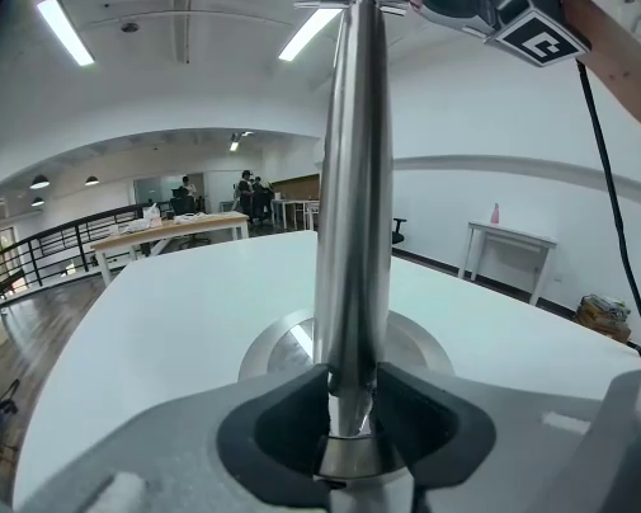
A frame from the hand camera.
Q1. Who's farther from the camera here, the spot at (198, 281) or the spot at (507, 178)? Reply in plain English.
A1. The spot at (507, 178) is more distant.

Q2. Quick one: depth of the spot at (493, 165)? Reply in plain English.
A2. The depth is 1.53 m.

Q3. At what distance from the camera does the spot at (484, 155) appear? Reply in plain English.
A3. About 1.56 m from the camera.

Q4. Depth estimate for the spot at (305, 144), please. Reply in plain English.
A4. Its depth is about 4.43 m.

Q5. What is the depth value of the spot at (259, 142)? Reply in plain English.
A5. It's about 5.29 m away.

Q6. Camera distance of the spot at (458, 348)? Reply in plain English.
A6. Its depth is about 0.15 m.

